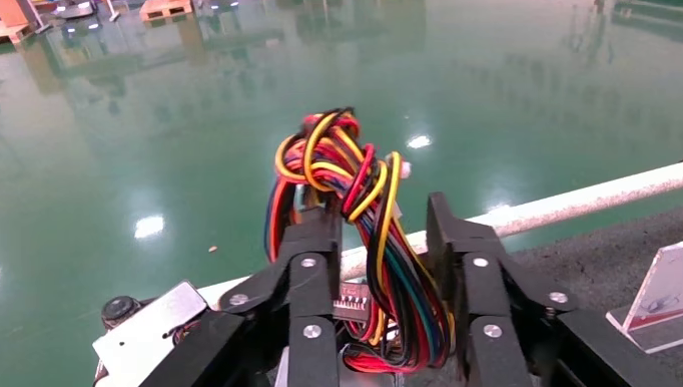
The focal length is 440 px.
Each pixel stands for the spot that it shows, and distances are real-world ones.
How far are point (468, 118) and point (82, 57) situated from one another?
3828 millimetres

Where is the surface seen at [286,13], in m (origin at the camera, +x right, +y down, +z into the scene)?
(-0.616, -2.045, 5.015)

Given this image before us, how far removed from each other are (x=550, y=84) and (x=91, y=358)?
287.4 centimetres

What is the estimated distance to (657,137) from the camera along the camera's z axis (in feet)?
7.109

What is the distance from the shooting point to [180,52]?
13.734ft

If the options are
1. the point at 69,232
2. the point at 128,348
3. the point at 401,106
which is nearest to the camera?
the point at 128,348

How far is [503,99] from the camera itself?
2.708m

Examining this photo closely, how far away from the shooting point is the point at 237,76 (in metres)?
3.510

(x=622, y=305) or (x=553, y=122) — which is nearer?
(x=622, y=305)

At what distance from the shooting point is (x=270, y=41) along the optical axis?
165.51 inches

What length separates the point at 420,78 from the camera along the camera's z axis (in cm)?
309.7

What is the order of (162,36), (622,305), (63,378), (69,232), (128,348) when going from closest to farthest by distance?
(128,348) < (622,305) < (63,378) < (69,232) < (162,36)

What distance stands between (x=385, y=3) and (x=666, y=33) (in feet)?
9.123

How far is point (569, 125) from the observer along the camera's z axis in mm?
2363

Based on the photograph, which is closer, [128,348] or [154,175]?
[128,348]

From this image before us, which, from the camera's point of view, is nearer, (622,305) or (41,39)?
(622,305)

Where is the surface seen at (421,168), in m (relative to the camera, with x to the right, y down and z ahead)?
(0.398, -0.122, 2.170)

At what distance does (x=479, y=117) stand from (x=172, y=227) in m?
1.767

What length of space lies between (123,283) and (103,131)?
1.569 m

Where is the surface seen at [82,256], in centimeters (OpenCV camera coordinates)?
(-109.5, 26.6, 187.2)

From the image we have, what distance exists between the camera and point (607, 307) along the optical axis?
42.2cm

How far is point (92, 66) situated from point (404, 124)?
123.63 inches

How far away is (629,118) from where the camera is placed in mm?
2360
